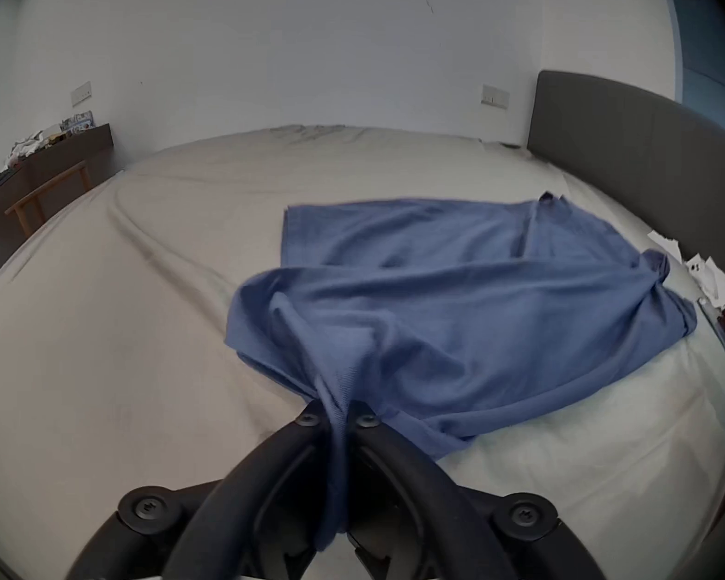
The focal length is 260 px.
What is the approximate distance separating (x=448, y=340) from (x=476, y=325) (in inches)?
1.22

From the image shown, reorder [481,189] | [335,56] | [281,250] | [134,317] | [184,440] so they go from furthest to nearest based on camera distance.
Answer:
1. [335,56]
2. [481,189]
3. [281,250]
4. [134,317]
5. [184,440]

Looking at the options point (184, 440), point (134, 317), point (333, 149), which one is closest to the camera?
point (184, 440)

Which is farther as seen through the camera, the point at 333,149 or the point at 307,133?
the point at 307,133

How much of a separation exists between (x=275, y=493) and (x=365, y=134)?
105.5cm

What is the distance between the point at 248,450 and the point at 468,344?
0.158 meters

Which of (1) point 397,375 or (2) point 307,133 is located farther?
(2) point 307,133

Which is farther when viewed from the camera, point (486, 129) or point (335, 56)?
point (486, 129)

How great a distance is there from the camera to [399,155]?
2.071 feet

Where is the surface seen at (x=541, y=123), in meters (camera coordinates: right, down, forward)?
(0.959, -0.860, 0.990)

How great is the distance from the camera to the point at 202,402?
135 millimetres

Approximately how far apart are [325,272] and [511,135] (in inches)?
60.14

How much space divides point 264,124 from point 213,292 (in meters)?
1.126

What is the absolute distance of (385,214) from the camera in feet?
1.026

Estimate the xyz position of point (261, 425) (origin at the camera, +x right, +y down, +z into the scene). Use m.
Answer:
(-0.057, 0.079, 0.131)

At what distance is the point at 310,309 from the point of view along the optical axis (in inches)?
7.34

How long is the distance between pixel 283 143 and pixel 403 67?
2.358ft

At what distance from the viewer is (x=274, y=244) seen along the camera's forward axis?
0.886 ft

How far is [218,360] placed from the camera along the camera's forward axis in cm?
16.0

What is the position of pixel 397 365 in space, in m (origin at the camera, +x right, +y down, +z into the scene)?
(0.022, 0.046, 0.156)

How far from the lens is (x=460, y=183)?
481 millimetres

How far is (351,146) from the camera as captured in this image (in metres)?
0.688

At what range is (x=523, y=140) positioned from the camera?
1.173 m
